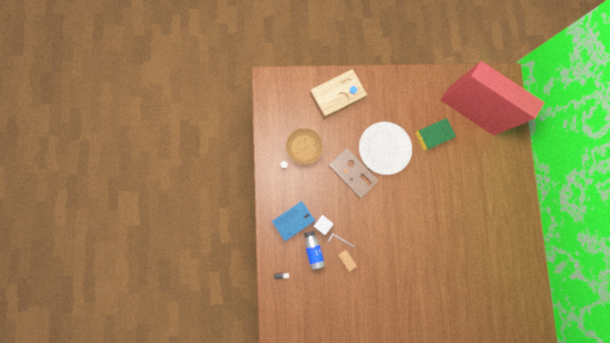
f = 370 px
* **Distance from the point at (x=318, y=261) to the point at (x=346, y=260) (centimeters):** 8.9
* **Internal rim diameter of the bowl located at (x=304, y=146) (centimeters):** 10.8
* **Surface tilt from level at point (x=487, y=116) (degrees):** 90
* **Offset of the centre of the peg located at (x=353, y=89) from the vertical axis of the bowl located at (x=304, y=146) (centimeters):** 22.5
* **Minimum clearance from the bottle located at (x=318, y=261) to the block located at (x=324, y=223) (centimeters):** 1.0
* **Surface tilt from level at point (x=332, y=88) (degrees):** 0
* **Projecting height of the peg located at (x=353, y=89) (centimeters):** 1.0
